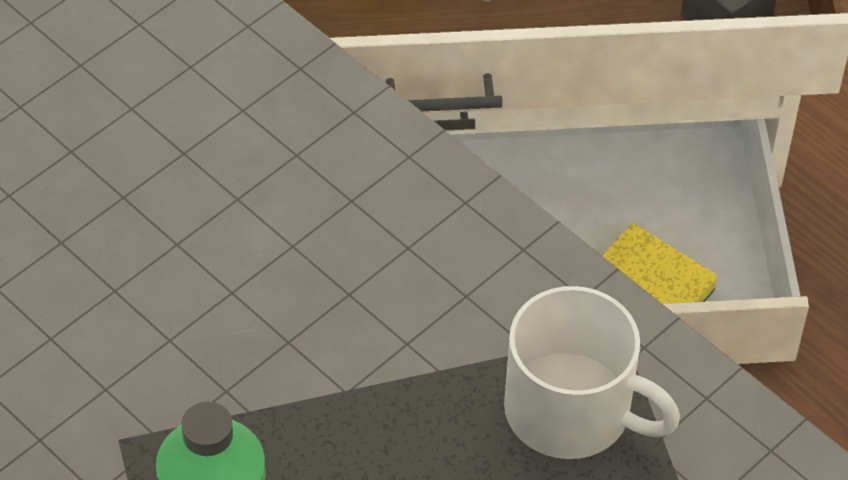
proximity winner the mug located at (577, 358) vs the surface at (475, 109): the mug located at (577, 358)
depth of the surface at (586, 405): 5.3 ft
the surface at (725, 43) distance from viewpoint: 7.5 ft
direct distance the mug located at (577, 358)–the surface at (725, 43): 2.1 ft
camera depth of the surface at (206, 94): 6.1 ft
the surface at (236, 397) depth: 5.6 ft
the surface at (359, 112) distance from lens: 6.1 ft
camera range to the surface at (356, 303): 5.7 ft
